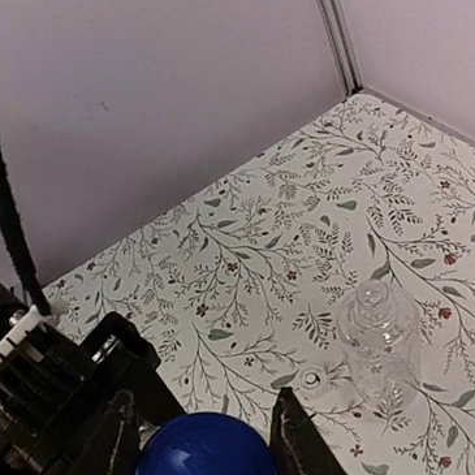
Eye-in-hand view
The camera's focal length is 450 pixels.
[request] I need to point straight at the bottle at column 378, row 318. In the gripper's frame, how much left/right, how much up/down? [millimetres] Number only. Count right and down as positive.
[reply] 132, 133
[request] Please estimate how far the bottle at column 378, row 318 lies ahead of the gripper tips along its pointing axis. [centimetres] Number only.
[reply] 16.8
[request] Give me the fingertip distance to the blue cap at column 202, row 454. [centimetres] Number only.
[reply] 1.6
